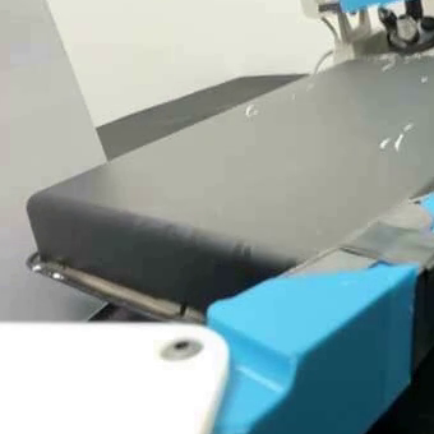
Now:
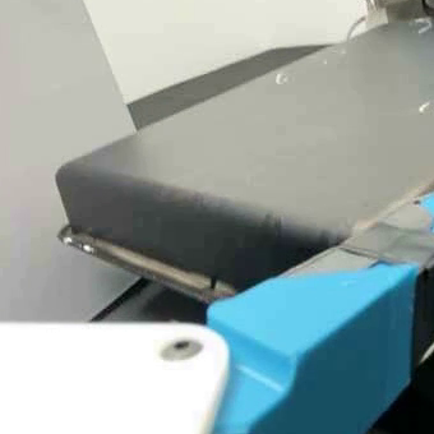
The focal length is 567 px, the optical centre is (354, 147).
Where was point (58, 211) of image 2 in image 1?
[26, 239]
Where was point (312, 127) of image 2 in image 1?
[280, 159]
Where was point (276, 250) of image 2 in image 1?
[245, 277]
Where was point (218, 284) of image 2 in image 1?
[188, 310]
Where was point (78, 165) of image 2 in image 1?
[48, 195]
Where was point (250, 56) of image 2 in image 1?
[218, 85]
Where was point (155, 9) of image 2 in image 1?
[123, 37]
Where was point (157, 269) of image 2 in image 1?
[127, 296]
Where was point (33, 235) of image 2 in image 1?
[0, 263]
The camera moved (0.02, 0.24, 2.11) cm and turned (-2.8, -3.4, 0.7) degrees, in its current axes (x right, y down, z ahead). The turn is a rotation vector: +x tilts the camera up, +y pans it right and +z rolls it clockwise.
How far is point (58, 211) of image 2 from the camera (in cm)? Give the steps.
Same point in image 1: (26, 239)
Lens distortion: too large to triangulate
Depth ≈ 38.1 cm
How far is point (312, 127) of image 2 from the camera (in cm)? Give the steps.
Same point in image 1: (280, 159)
Lens distortion: small
With the camera's turn undone = (280, 159) rotated by (2.8, 3.4, -0.7) degrees = (314, 132)
Shift in y = 132 - 127 = 5 px, too small to triangulate
Depth ≈ 32.0 cm
